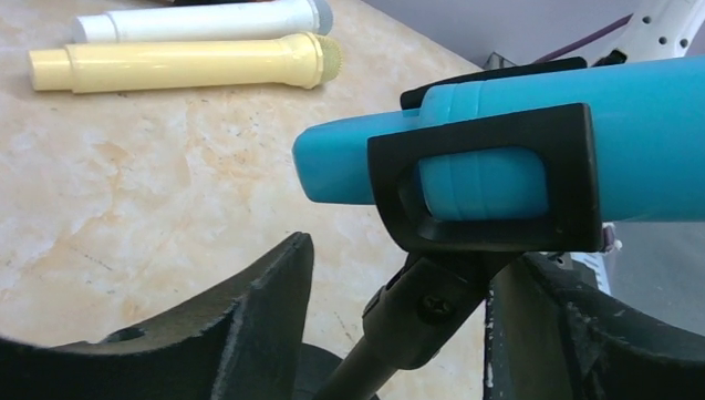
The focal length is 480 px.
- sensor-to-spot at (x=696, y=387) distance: 1.9 inches
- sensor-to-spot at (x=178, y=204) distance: 12.2 inches
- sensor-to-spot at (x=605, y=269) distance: 17.5 inches
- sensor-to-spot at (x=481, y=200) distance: 3.7 inches
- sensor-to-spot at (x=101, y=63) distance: 12.9 inches
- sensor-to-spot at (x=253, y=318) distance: 3.7 inches
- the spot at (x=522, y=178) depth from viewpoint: 3.5 inches
